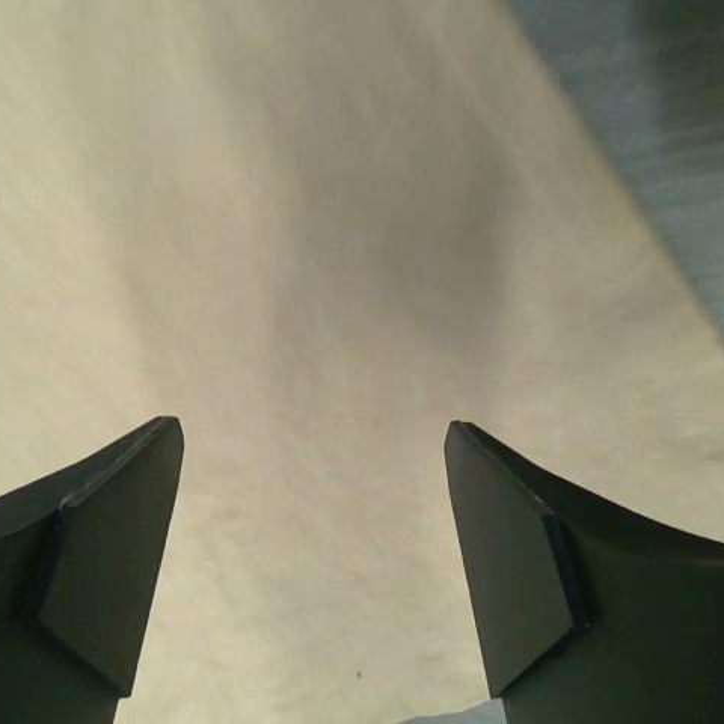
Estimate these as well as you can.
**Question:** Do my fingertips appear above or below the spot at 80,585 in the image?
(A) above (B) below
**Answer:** A

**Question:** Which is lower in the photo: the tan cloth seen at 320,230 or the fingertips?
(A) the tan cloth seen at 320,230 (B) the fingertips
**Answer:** B

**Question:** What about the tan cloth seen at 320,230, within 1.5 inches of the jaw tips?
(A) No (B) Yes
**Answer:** A

